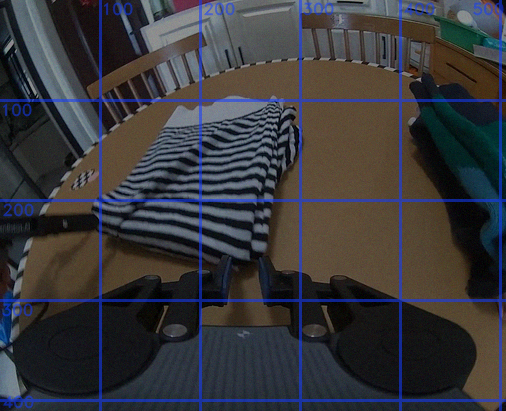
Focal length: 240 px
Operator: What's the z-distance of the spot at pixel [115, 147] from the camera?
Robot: ~41.1 centimetres
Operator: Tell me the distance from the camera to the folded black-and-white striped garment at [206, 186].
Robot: ~24.1 centimetres
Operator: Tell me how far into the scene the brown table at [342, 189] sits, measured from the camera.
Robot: ~24.0 centimetres
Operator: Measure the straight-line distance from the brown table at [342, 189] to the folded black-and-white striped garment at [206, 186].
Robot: ~14.4 centimetres
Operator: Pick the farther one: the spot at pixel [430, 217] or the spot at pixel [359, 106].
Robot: the spot at pixel [359, 106]
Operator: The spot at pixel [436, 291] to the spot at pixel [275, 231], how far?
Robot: ~16.5 centimetres
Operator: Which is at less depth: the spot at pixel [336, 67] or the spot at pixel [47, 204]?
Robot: the spot at pixel [47, 204]
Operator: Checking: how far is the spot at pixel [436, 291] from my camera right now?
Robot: ~15.1 centimetres
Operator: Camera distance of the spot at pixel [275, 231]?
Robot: ~22.4 centimetres
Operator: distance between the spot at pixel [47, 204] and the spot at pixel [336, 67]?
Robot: ~72.8 centimetres
